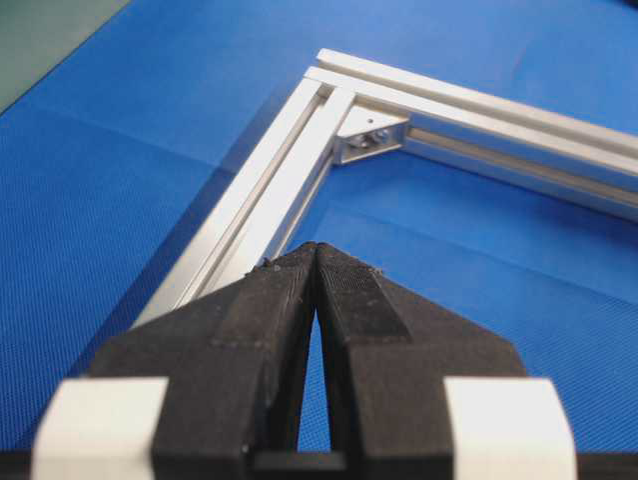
### what depth is pixel (180, 216) at
around 25.1 cm

### From where this photo was taken, how far away is pixel (560, 121)?
around 27.1 cm

### Which lies at the greater depth: pixel (416, 399) or pixel (416, 200)?
pixel (416, 200)

### What depth would a depth sensor at the camera report for pixel (213, 223)?
around 21.0 cm

### How far off is pixel (180, 216) from pixel (568, 272)?
around 15.4 cm

### Pixel (558, 54): more than 20 cm from the lens or not?
yep

